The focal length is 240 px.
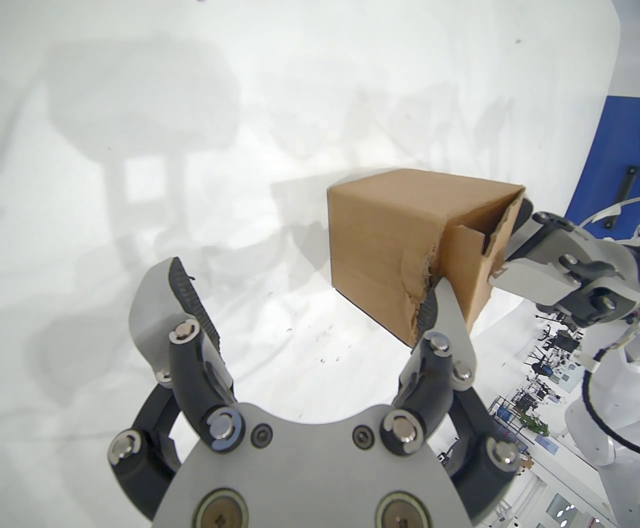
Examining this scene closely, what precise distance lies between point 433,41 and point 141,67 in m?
0.179

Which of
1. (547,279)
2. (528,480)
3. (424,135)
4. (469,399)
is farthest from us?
(528,480)

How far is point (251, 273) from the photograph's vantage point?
15.2 centimetres

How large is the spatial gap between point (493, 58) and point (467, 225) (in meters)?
0.193

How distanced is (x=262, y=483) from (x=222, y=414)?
0.019 m

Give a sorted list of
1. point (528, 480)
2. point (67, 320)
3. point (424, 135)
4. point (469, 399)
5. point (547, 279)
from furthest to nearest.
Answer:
point (528, 480) > point (424, 135) > point (547, 279) > point (67, 320) > point (469, 399)

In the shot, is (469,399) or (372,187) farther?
(372,187)

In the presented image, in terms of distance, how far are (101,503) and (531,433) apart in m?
8.790

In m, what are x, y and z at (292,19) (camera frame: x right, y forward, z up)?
(-0.009, 0.107, 0.120)

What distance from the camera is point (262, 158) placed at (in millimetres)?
127

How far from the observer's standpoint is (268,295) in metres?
0.166

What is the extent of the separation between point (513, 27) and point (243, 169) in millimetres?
276

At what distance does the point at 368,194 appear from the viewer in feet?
0.440

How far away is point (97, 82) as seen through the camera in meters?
0.082

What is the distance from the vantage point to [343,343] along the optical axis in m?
0.240

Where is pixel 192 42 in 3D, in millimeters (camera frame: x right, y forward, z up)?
(-50, 93, 94)

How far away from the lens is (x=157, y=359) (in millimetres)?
78

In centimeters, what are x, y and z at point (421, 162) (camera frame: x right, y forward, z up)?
(9.1, 19.3, 8.8)

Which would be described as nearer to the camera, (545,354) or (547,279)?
(547,279)

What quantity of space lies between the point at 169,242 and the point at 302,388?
18.6 centimetres

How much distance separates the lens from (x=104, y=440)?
14.2cm

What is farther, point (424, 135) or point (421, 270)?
point (424, 135)

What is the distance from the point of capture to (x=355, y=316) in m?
0.232
